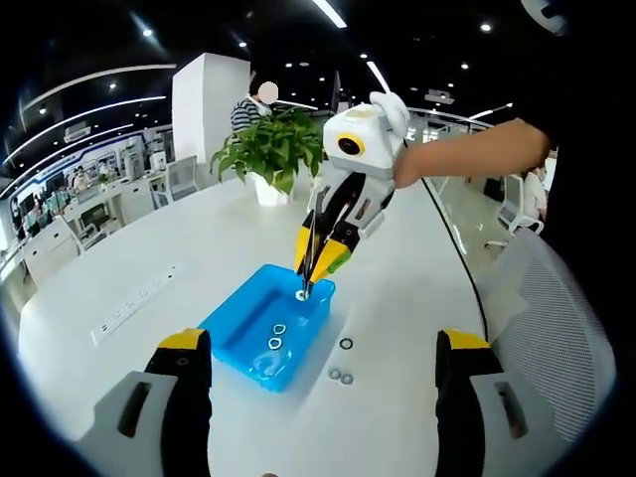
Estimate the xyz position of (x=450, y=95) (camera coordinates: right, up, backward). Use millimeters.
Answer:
(3304, 3673, -3675)

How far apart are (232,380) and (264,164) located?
1.789 feet

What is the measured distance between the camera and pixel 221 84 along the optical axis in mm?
2351

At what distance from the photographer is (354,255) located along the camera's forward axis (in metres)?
0.445

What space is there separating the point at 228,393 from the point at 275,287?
0.189m

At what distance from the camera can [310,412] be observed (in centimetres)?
16.8

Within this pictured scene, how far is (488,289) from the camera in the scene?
0.302m

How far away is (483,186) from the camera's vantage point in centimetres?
381.2

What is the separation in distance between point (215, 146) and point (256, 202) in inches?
105.26

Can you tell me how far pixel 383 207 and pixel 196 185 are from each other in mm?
2644

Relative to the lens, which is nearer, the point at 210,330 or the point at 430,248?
the point at 210,330

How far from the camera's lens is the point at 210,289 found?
1.113 ft

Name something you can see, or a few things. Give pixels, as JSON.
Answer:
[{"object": "small ring", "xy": [300, 294]}]

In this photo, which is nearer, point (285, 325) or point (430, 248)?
point (285, 325)

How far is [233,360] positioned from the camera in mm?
177

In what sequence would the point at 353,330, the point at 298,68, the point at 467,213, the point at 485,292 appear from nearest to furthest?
the point at 353,330 < the point at 485,292 < the point at 467,213 < the point at 298,68

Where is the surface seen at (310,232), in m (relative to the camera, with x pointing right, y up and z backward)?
(-0.012, 0.007, -0.216)

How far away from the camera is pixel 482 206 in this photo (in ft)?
10.481
